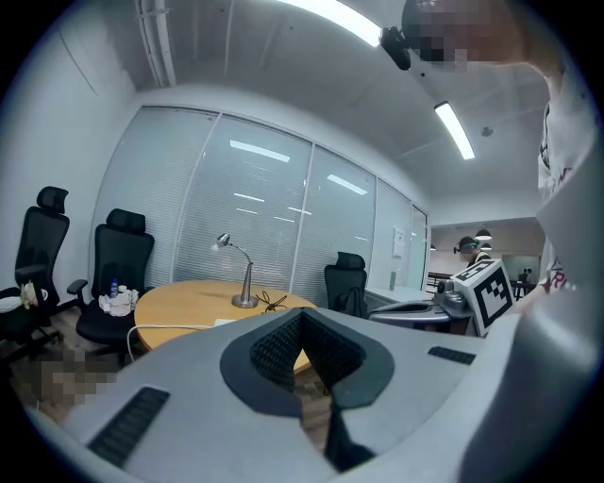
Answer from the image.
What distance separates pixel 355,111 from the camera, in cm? 185.5 cm
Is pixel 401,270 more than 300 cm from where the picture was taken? No
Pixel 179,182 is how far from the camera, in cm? 100.3 cm
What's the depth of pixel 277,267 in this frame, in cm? 133.1 cm
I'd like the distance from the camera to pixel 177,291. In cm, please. 63.9 cm
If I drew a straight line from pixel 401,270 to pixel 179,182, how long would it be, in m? 3.210 m
